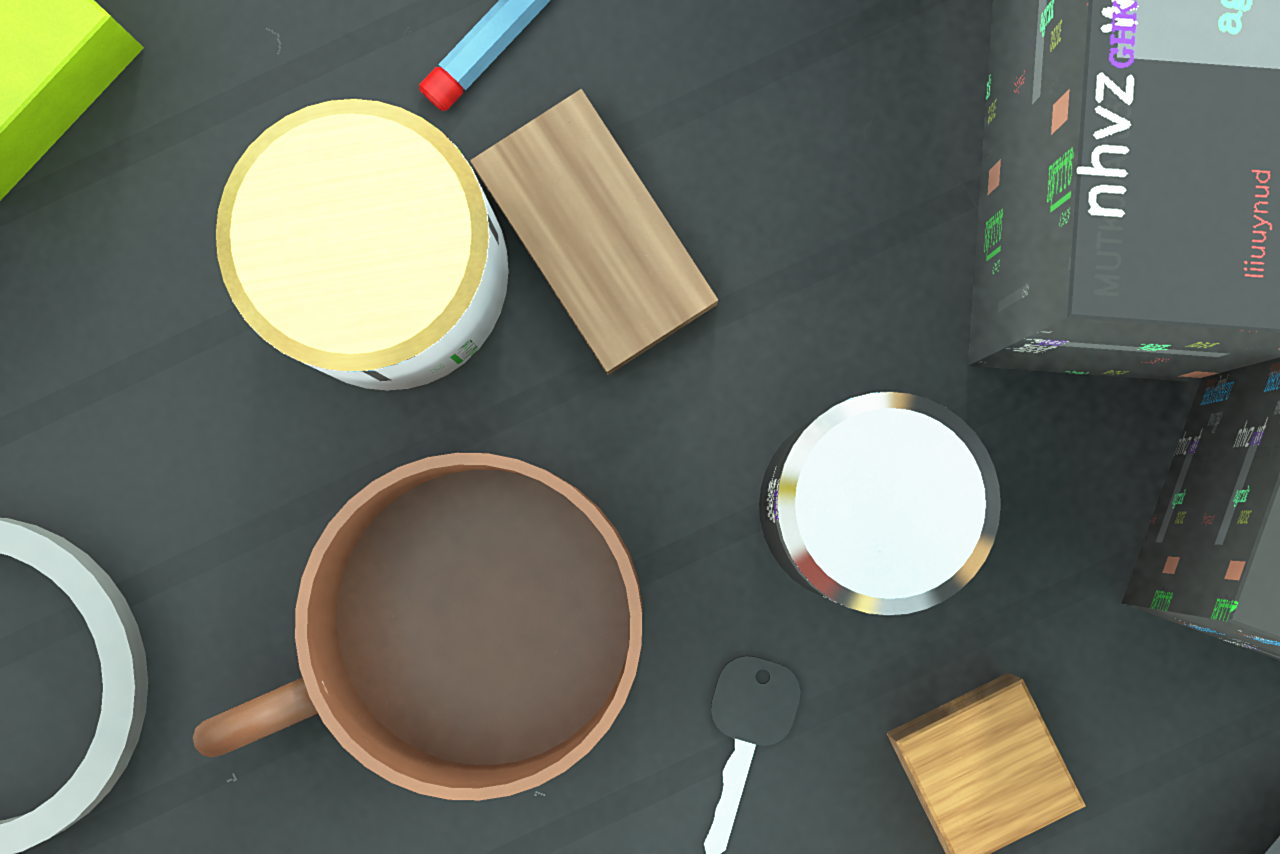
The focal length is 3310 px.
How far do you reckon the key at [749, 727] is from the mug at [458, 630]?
~3.3 inches
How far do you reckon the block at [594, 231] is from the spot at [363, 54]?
~3.3 inches
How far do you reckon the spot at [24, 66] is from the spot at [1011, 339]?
~10.5 inches
